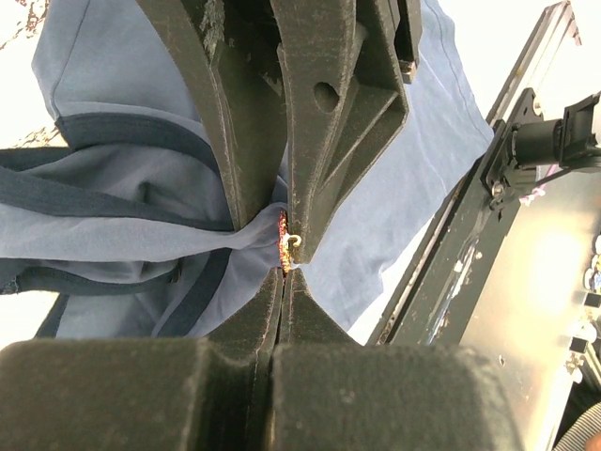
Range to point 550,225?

25.8in

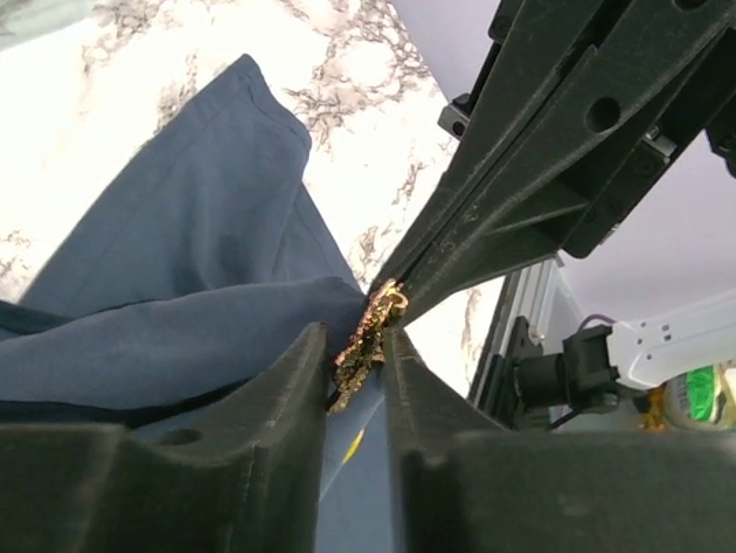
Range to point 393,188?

22.6in

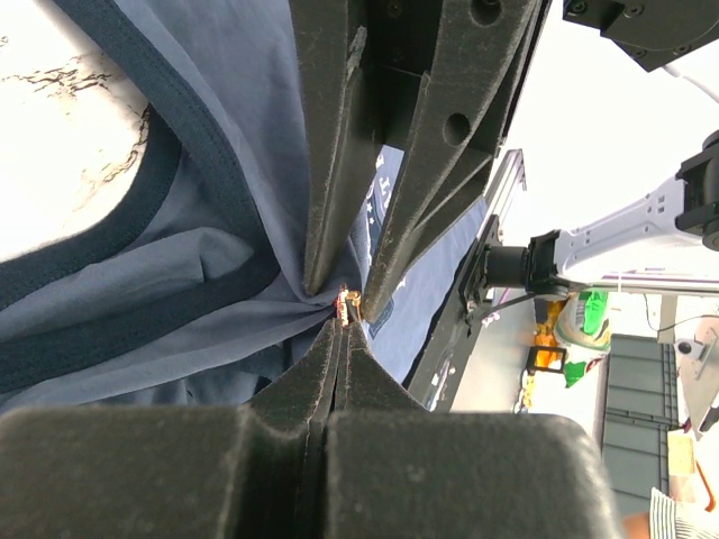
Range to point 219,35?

8.7in

